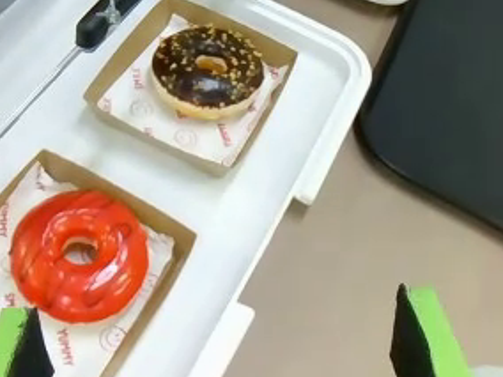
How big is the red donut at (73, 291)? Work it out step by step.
Physical size ≈ 8.9 cm
Opposite edges: (11, 257), (147, 257)
Size in pixels = 147 - 11 = 136 px
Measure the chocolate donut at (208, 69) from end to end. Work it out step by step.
Physical size ≈ 9.0 cm
Opposite edges: (153, 73), (263, 73)
Size in pixels = 263 - 153 = 110 px
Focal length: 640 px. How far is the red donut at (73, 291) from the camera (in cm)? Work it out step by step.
Distance = focal length × physical size / size in pixels = 640 × 8.9 / 136 = 41.9 cm
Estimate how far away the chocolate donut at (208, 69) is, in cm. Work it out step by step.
Distance = focal length × physical size / size in pixels = 640 × 9.0 / 110 = 52.4 cm
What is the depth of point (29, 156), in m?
0.49
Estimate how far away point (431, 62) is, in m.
0.60
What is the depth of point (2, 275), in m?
0.42
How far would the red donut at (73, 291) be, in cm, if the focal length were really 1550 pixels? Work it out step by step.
Distance = focal length × physical size / size in pixels = 1550 × 8.9 / 136 = 101.4 cm
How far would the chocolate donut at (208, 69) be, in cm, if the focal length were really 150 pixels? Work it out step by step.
Distance = focal length × physical size / size in pixels = 150 × 9.0 / 110 = 12.3 cm
